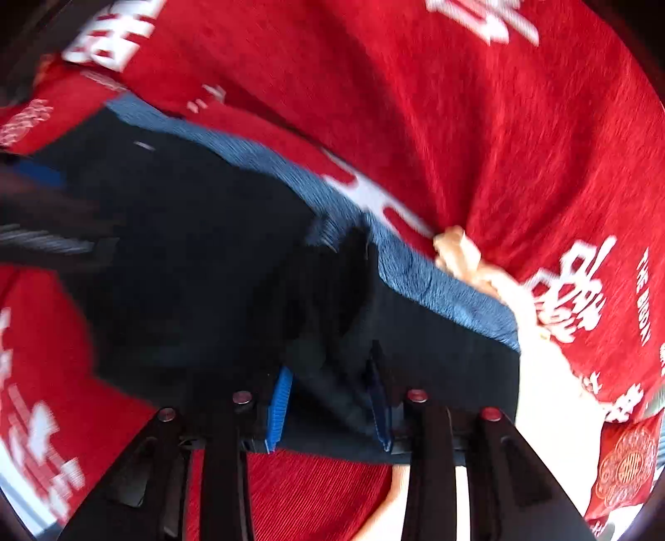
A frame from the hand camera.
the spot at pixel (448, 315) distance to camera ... 17 cm.
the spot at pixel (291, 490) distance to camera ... 12 cm.
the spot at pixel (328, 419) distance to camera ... 12 cm.
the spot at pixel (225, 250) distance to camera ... 16 cm.
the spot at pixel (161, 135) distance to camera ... 19 cm.
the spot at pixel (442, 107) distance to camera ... 16 cm.
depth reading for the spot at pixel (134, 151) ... 17 cm.
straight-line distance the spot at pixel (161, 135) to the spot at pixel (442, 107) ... 27 cm.
